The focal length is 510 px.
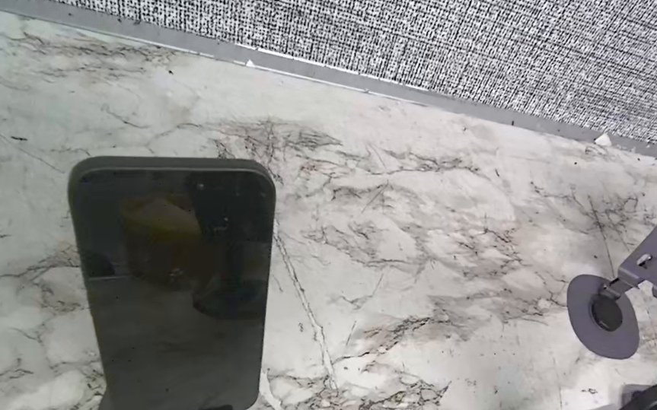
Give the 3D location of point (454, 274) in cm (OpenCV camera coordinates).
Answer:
(11.2, 5.8, 43.4)

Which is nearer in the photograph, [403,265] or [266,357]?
[266,357]

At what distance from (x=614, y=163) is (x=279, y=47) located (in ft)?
1.279

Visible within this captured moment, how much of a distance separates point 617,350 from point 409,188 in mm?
242

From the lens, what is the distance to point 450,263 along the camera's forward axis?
0.439 m

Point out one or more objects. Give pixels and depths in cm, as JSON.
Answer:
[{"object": "glossy black phone", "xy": [171, 289], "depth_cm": 22.5}]

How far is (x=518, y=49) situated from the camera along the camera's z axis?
55.0 centimetres

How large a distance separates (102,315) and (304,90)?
1.052ft

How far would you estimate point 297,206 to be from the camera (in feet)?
1.420

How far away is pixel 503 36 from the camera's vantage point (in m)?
0.539

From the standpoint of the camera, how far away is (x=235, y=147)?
17.71 inches

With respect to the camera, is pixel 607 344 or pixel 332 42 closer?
pixel 607 344

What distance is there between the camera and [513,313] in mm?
426

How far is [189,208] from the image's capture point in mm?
207

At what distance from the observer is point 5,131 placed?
409 mm

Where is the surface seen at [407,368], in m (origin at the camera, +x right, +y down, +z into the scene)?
(0.062, 0.119, 0.377)

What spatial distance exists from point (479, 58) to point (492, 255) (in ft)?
0.692

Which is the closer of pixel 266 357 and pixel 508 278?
pixel 266 357
